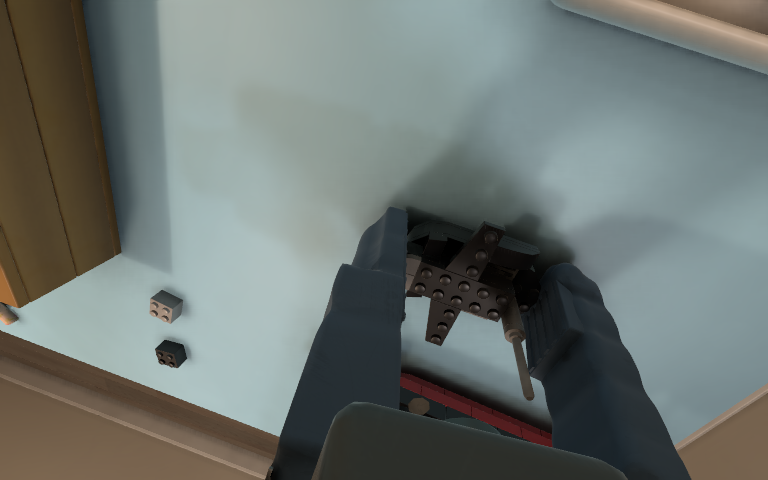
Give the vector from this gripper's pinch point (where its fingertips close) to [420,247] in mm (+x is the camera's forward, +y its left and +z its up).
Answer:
(-16, -8, -3)

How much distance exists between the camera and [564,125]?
4.75 inches

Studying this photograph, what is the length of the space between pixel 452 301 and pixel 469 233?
33 mm

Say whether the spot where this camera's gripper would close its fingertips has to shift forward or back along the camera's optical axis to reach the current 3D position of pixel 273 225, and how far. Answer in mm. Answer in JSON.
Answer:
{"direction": "forward", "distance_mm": 19}

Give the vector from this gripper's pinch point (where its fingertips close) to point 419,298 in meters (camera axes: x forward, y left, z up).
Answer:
(0.022, -0.012, -0.032)

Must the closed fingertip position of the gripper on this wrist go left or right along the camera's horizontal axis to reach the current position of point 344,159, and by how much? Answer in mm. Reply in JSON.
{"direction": "left", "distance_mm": 26}

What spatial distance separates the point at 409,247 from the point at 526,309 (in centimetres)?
6.0

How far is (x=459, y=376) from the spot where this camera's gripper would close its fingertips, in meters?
0.104

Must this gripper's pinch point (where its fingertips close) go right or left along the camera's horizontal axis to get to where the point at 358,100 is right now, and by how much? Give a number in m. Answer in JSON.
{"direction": "left", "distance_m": 0.018}

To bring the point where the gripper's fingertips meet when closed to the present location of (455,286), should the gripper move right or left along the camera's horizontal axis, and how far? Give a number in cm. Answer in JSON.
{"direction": "right", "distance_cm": 2.2}

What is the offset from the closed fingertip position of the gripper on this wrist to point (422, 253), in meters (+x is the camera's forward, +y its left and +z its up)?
(-0.020, -0.009, -0.005)

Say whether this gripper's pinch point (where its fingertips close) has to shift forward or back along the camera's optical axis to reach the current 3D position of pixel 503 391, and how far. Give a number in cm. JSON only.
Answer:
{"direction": "forward", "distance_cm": 4.3}

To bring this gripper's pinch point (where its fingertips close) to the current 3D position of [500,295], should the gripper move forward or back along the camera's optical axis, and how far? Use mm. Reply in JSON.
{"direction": "back", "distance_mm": 26}

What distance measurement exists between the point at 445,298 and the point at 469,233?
32 millimetres

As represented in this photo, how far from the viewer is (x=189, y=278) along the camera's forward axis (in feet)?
0.662

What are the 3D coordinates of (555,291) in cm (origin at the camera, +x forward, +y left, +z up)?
(12.6, -6.9, -2.1)

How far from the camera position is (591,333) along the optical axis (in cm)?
10.4

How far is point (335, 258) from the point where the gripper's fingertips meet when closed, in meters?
0.041

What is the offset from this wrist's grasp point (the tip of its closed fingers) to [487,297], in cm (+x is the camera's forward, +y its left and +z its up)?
(-2.5, -3.4, -2.3)

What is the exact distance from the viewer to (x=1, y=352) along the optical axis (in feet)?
6.282
